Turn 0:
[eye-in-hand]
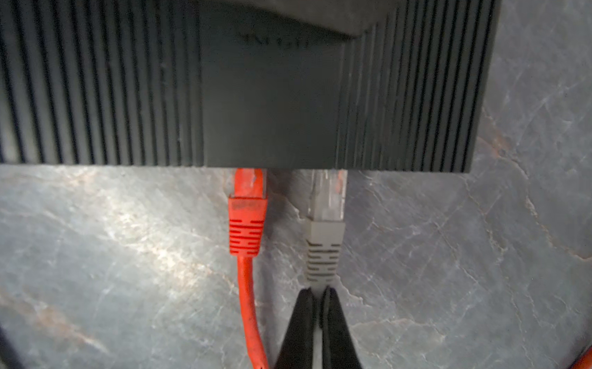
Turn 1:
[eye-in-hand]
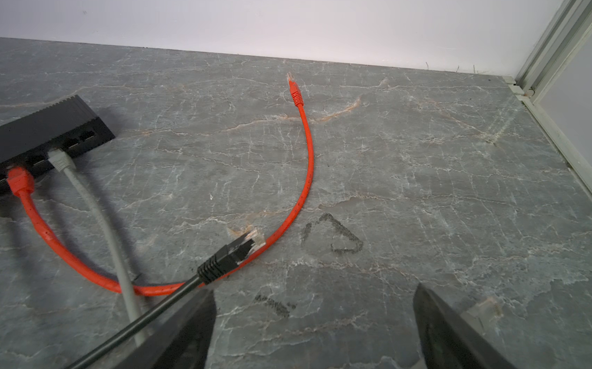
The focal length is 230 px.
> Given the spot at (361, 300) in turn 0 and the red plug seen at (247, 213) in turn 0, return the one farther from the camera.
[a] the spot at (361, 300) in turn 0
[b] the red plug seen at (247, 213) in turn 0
a
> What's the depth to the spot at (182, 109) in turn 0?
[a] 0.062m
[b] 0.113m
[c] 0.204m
a
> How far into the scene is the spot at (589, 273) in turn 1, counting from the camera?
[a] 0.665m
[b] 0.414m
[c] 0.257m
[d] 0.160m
d
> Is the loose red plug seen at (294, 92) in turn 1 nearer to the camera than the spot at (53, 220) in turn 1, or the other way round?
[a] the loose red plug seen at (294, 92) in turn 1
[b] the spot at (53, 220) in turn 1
b
